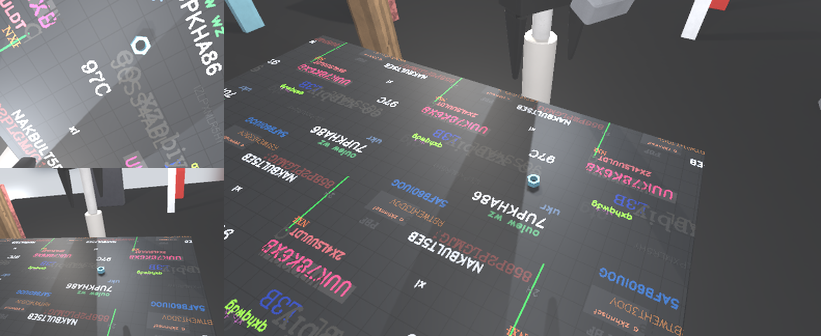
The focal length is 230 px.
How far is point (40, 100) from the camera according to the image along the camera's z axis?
11.64 inches

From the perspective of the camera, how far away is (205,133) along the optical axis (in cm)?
31.5

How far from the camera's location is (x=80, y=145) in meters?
0.315

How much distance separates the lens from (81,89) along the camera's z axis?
11.55 inches
